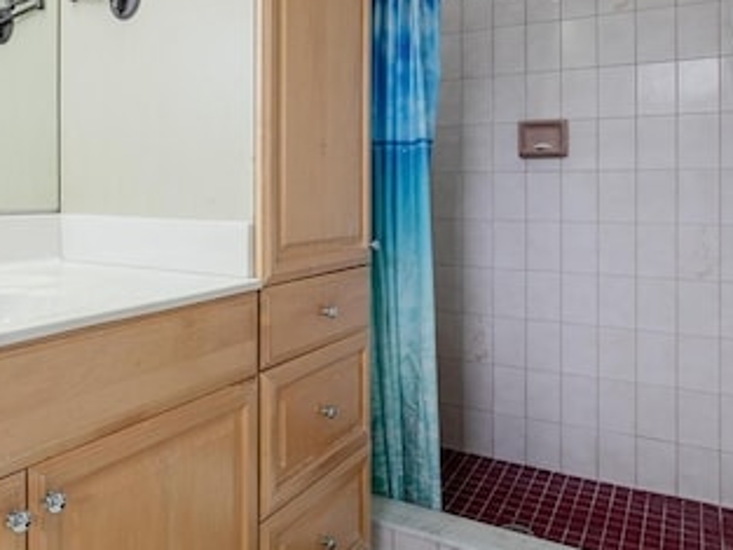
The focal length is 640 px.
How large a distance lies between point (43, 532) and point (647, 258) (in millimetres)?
2015

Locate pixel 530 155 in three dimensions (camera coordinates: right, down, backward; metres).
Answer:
(0.58, -0.44, -2.36)

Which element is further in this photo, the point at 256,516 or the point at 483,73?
the point at 483,73

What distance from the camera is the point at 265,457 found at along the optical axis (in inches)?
49.3

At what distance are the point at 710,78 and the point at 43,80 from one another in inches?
78.7

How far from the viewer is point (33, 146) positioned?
4.63ft

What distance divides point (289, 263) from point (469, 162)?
138cm

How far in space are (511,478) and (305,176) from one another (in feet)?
5.06

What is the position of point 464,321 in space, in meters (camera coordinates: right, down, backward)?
(0.36, 0.16, -2.57)

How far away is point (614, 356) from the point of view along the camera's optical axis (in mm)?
2370

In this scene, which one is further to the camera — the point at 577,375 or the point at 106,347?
the point at 577,375

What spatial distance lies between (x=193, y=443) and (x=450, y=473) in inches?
60.1

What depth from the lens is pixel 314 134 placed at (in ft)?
4.39

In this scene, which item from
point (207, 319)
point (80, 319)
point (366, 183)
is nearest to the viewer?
point (80, 319)

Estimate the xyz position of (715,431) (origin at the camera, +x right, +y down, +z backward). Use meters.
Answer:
(1.10, 0.48, -2.27)

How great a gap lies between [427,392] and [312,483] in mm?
539

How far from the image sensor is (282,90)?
120 centimetres

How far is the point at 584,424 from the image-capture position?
243 centimetres

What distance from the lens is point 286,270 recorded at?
1282 millimetres

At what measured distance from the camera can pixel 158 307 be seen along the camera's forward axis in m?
0.97

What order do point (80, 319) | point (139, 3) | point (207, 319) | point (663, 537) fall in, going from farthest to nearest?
point (663, 537), point (139, 3), point (207, 319), point (80, 319)

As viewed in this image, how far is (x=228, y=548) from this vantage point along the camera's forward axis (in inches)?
46.4

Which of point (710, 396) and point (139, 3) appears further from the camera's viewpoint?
point (710, 396)
